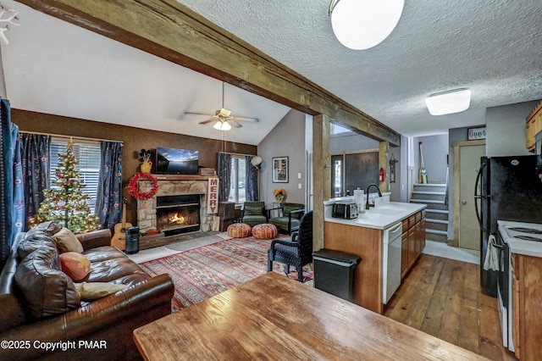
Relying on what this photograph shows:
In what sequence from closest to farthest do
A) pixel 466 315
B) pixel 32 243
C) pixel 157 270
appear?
1. pixel 32 243
2. pixel 466 315
3. pixel 157 270

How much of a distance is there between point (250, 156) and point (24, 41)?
4800 mm

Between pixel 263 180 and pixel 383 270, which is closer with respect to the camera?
pixel 383 270

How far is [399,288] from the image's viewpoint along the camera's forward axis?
2.79 meters

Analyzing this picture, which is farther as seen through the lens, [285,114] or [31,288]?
[285,114]

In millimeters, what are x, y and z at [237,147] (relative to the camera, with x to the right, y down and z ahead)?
(-977, -977, 6641)

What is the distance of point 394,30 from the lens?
59.2 inches

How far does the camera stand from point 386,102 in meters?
2.94

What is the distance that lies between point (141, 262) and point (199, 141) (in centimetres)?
318

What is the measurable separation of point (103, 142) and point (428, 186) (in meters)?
7.44

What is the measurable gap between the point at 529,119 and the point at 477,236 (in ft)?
8.16

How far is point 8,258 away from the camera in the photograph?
175cm

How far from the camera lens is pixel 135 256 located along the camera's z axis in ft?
13.3

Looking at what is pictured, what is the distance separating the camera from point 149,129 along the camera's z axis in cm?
494

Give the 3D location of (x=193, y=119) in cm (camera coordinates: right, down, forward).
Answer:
(-175, -138, 513)

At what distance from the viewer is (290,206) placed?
19.3 ft

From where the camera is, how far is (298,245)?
8.73 feet

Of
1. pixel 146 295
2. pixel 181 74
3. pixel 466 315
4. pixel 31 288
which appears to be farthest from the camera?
pixel 181 74

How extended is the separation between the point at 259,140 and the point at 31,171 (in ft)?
16.0

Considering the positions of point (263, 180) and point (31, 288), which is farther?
point (263, 180)

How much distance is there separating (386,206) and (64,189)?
17.1ft

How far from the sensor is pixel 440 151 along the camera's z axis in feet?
22.6

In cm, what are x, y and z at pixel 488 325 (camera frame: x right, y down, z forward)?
(200, 134, 209)
